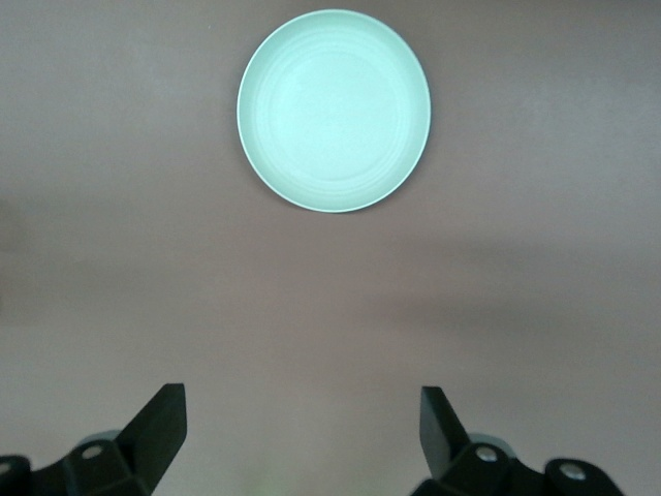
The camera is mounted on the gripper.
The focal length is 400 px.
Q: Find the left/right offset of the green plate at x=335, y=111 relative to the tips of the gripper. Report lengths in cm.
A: 1.6 cm to the right
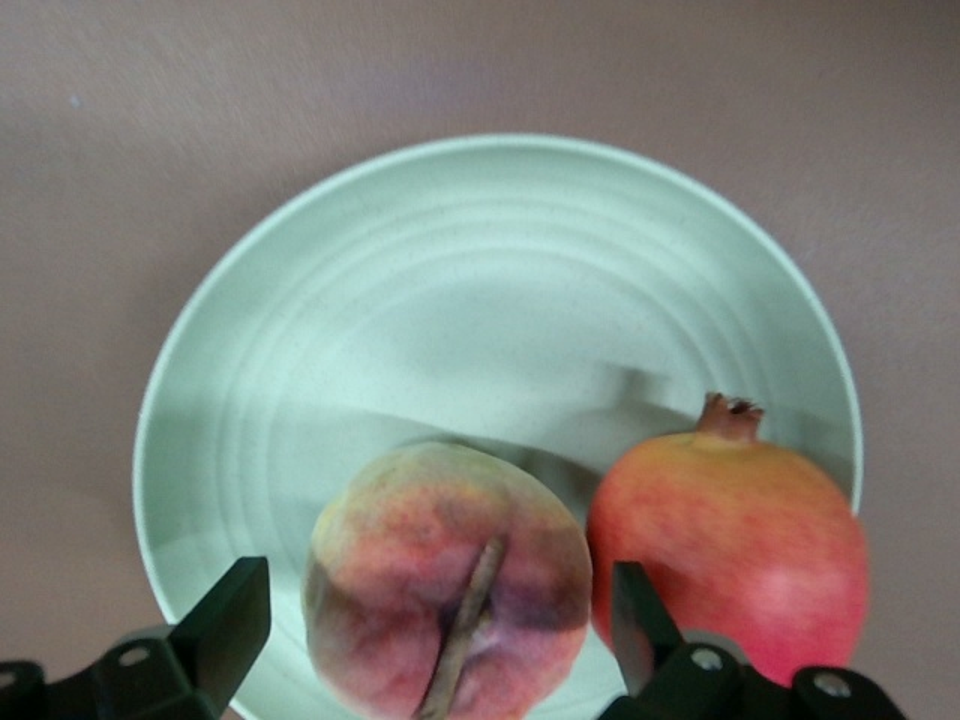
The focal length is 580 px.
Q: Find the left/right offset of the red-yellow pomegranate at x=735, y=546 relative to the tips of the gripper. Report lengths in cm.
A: 7.4 cm to the right
